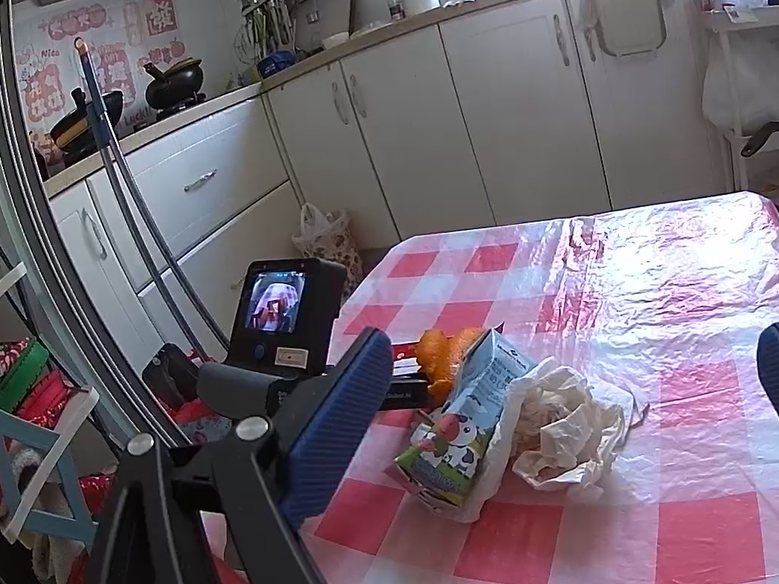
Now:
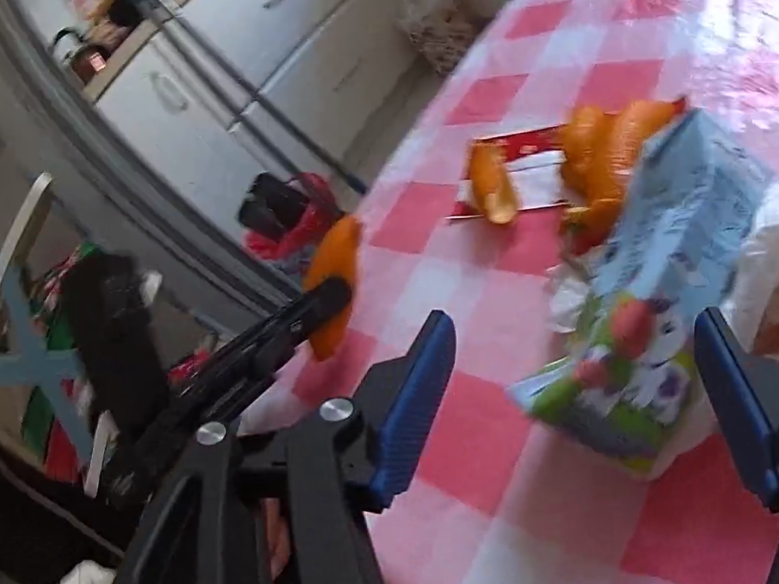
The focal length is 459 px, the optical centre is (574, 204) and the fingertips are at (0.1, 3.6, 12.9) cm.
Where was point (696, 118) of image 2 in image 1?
[490, 334]
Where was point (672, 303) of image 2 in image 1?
[468, 418]
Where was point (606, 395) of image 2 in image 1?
[434, 456]
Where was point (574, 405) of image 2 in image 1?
[418, 458]
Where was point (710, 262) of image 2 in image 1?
[490, 403]
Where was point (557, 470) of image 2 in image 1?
[415, 526]
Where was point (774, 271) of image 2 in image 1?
[518, 403]
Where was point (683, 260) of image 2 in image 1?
[474, 399]
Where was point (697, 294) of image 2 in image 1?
[482, 416]
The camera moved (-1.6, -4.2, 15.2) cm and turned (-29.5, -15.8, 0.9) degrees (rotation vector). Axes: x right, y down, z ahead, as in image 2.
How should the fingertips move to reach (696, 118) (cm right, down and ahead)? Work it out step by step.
In image 1: (490, 334)
Lens distortion: too large to triangulate
Estimated depth ≈ 16.9 cm
Right of the camera ≈ 4.6 cm
Down from the camera ≈ -3.3 cm
Offset = (right, down, depth) − fingertips = (4.6, -3.3, 16.9) − (0.1, 3.6, 12.9) = (4.5, -6.9, 4.0) cm
Between the fingers? no
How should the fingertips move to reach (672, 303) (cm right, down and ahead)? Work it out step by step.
In image 1: (468, 418)
Lens distortion: too large to triangulate
Estimated depth ≈ 12.9 cm
Right of the camera ≈ 2.9 cm
Down from the camera ≈ 2.9 cm
Offset = (right, down, depth) − fingertips = (2.9, 2.9, 12.9) − (0.1, 3.6, 12.9) = (2.8, -0.7, 0.0) cm
Between the fingers? maybe
